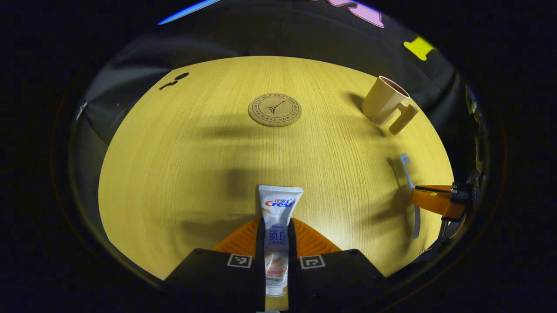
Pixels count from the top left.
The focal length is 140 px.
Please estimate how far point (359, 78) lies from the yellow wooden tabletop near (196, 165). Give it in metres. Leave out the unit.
0.546
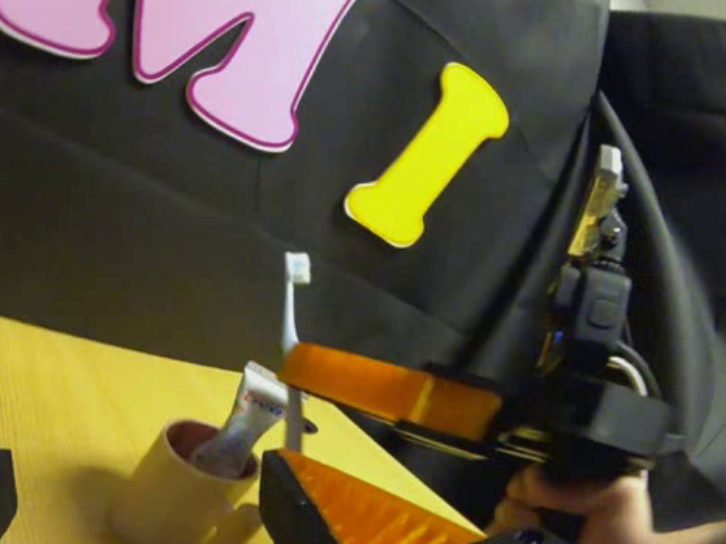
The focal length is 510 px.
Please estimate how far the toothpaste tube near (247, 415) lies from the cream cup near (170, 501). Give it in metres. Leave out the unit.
0.086
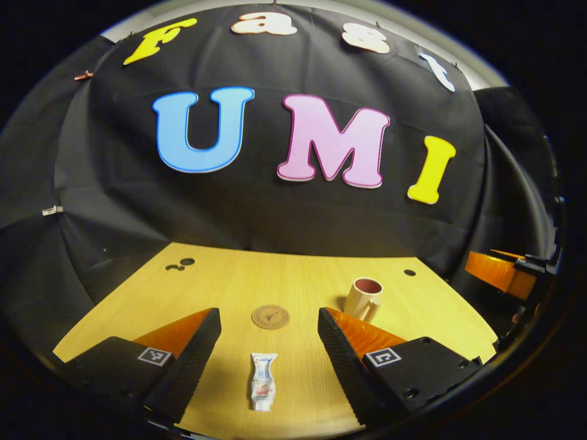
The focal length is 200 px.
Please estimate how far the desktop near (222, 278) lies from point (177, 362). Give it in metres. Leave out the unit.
0.487
